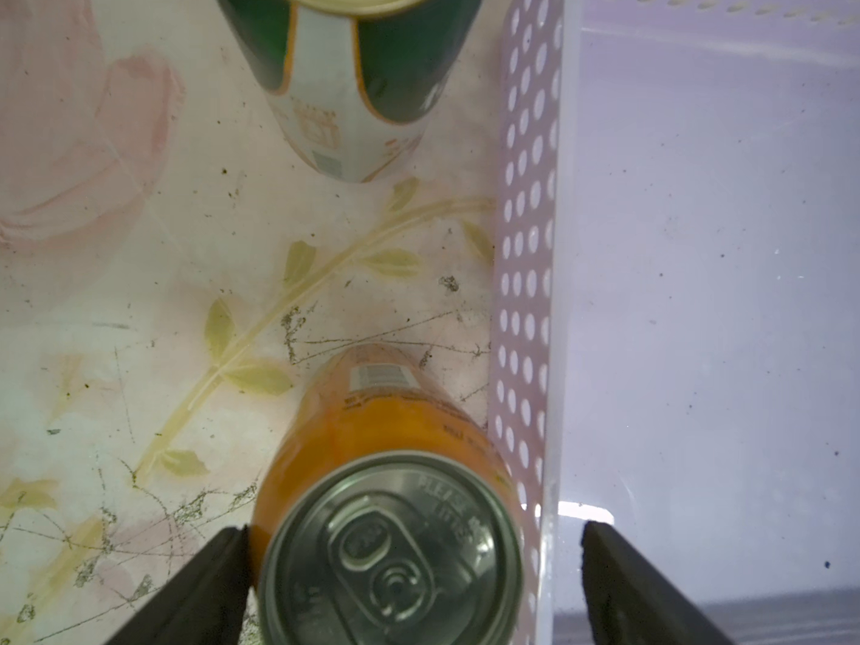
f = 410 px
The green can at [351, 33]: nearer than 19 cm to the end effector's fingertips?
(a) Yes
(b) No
a
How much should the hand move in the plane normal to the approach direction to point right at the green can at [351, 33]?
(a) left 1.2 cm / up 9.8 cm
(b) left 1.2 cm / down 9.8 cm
a
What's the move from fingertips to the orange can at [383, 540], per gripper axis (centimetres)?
left 0.6 cm / up 1.5 cm / back 0.9 cm
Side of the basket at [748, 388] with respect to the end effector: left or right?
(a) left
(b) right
b
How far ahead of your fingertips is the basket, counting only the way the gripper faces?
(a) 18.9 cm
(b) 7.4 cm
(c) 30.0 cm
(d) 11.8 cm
d
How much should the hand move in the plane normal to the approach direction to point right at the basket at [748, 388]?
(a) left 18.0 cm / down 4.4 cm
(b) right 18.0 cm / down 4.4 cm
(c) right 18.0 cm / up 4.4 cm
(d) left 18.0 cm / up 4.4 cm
b
